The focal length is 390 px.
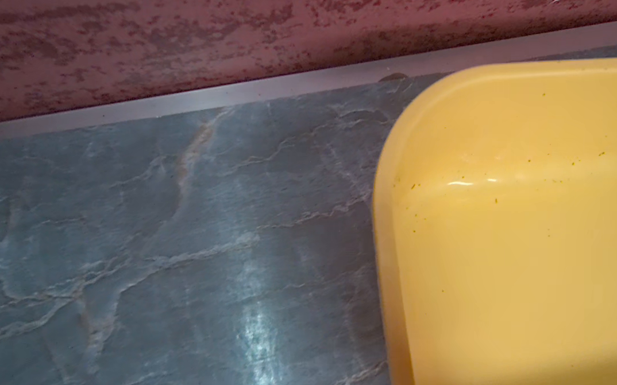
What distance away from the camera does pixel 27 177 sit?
0.192 metres

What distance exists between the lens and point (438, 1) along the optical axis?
20.2cm

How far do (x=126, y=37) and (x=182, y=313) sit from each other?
11.7cm

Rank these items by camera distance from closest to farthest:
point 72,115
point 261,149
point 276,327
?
point 276,327 < point 261,149 < point 72,115

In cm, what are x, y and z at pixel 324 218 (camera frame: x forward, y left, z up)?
(17.9, -0.9, -1.2)

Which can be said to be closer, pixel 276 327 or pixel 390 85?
pixel 276 327

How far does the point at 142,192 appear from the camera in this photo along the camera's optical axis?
0.187 metres

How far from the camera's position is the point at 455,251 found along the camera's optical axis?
0.555ft

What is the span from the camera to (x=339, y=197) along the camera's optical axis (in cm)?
18.3

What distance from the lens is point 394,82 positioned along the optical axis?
0.203 meters

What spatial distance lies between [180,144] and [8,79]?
0.259 feet

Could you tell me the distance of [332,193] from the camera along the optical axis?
184 millimetres

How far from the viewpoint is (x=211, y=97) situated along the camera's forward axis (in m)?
0.221

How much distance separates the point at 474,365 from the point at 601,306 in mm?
70

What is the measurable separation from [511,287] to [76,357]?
0.601 ft

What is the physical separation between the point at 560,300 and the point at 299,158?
0.139 metres

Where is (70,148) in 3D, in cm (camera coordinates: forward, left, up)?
(19.5, 10.2, 1.7)

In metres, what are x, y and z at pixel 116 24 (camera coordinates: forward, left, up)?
(0.186, 0.078, 0.065)

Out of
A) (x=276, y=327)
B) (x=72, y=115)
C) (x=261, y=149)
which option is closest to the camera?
(x=276, y=327)

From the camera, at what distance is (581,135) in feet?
0.556

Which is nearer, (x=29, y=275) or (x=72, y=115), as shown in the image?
(x=29, y=275)

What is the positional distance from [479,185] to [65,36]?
19.2 centimetres

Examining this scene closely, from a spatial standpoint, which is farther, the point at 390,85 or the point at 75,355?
the point at 390,85
